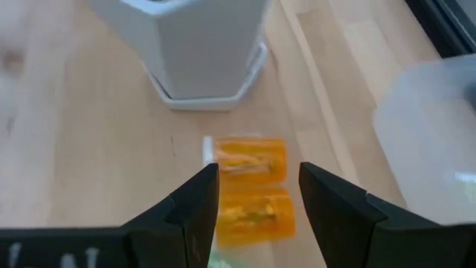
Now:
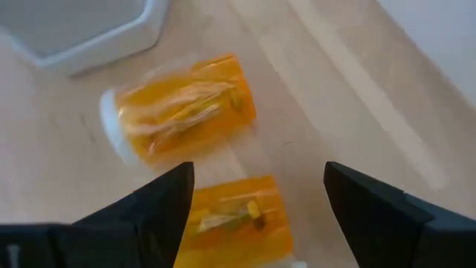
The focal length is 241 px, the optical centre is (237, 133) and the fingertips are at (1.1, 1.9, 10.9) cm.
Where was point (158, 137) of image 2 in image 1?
[230, 173]
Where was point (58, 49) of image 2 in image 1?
[178, 97]
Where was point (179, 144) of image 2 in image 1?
[241, 180]
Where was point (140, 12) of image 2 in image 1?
[233, 94]
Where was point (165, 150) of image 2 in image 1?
[233, 180]
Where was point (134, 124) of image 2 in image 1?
[219, 161]
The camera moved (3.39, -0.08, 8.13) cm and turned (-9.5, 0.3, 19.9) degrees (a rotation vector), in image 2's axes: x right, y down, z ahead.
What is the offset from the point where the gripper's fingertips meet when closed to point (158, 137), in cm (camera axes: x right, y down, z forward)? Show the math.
Same point in image 1: (230, 173)
Lens distortion: small
With the camera's turn undone = (230, 173) rotated by (9.5, -0.3, -19.9) degrees = (236, 134)
Disparity in x = 236 - 158 = 78 px
Pixels from centre = 236 - 237 = -1 px
Depth = (focal length * move right - pixels from centre * move ahead) / disparity = (241 * 3.39 - (-1) * 8.13) / 78 = (816.99 - (-8.13)) / 78 = 825.12 / 78 = 10.6 cm
Right of the camera = (x - centre x) * depth / focal length = (158 - 237) * 10.6 / 241 = -3.5 cm
Down from the camera = (y - centre y) * depth / focal length = (137 - 133) * 10.6 / 241 = 0.2 cm
Offset = (right, down, depth) - fingertips = (-3.5, 0.2, 10.6) - (1.1, 1.9, 10.9) = (-4.6, -1.7, -0.3) cm
If I closed now, would that point be between the fingertips? maybe
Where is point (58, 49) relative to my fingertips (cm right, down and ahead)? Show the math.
Same point in image 1: (178, 97)
Lens distortion: small
With the camera's turn undone = (178, 97) rotated by (9.5, -0.3, -19.9) degrees = (159, 79)
Disparity in x = 159 - 58 = 101 px
Pixels from centre = 159 - 237 = -78 px
Depth = (focal length * move right - pixels from centre * move ahead) / disparity = (241 * 3.39 - (-78) * 8.13) / 101 = (816.99 - (-634.14)) / 101 = 1451.13 / 101 = 14.4 cm
Right of the camera = (x - centre x) * depth / focal length = (58 - 237) * 14.4 / 241 = -10.7 cm
Down from the camera = (y - centre y) * depth / focal length = (49 - 133) * 14.4 / 241 = -5.0 cm
Offset = (right, down, depth) - fingertips = (-10.7, -5.0, 14.4) - (1.1, 1.9, 10.9) = (-11.8, -6.9, 3.5) cm
If I closed now, would that point be between the fingertips? no
